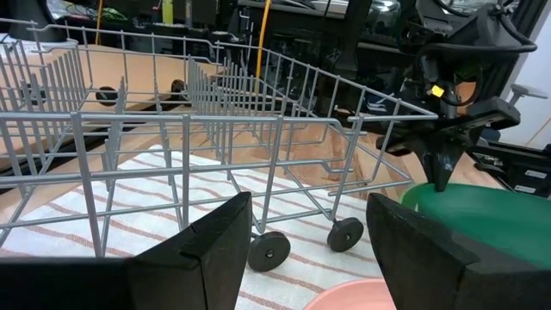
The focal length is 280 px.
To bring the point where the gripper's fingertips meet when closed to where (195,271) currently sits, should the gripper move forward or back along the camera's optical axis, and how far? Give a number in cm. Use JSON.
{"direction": "back", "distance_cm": 5.4}

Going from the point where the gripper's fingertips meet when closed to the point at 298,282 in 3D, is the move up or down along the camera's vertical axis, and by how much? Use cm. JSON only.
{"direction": "down", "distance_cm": 9.9}

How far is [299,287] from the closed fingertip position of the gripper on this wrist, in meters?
0.179

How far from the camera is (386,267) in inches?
3.50

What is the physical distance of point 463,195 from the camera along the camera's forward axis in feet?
1.223

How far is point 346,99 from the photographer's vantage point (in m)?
0.742

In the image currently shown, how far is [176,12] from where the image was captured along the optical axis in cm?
229.6

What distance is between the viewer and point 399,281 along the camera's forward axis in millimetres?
81

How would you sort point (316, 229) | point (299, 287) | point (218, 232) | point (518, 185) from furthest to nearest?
point (518, 185) → point (316, 229) → point (299, 287) → point (218, 232)

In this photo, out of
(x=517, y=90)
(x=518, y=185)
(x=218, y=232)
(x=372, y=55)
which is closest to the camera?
(x=218, y=232)

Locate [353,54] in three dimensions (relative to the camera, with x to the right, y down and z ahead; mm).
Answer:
(179, -246, 660)

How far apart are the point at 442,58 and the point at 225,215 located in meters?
0.394

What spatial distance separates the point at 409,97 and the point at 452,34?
107 millimetres

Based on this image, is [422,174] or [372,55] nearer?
[422,174]

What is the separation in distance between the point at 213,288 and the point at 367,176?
441mm

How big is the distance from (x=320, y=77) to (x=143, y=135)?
0.454 m

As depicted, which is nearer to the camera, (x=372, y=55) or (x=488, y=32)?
(x=488, y=32)

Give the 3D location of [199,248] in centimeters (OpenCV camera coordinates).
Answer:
(-1.8, 2.1, 6.3)

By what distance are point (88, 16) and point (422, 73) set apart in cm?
245.3

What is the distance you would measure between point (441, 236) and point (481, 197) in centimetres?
39.0

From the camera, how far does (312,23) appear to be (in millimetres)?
1069

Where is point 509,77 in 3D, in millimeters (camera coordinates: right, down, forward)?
(528, -185, 628)

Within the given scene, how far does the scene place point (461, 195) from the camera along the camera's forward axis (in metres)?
0.372

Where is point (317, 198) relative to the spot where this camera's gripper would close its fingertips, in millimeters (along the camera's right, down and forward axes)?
(45, 38, 286)

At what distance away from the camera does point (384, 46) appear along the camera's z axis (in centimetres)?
96.8

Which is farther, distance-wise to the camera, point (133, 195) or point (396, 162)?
point (396, 162)

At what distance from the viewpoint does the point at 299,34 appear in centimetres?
109.4
